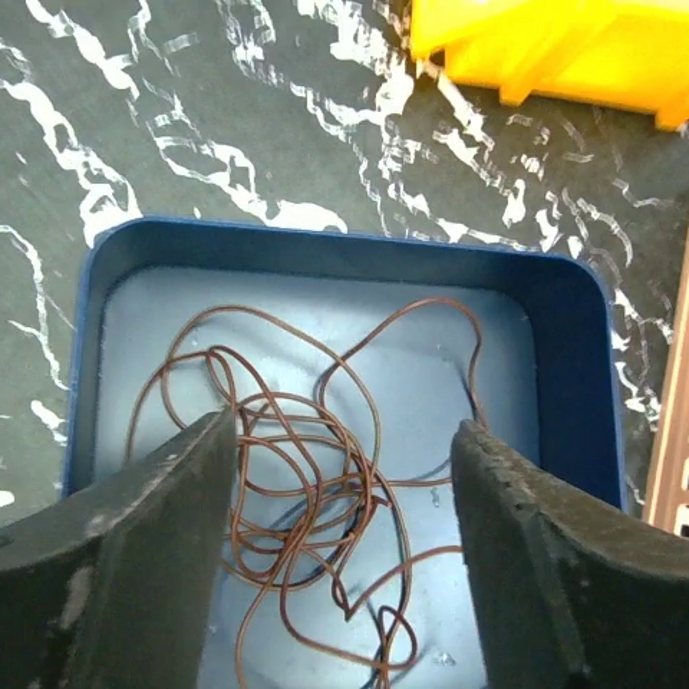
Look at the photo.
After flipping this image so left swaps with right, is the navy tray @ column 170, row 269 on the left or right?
Right.
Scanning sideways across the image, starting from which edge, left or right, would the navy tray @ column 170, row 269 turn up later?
Right.
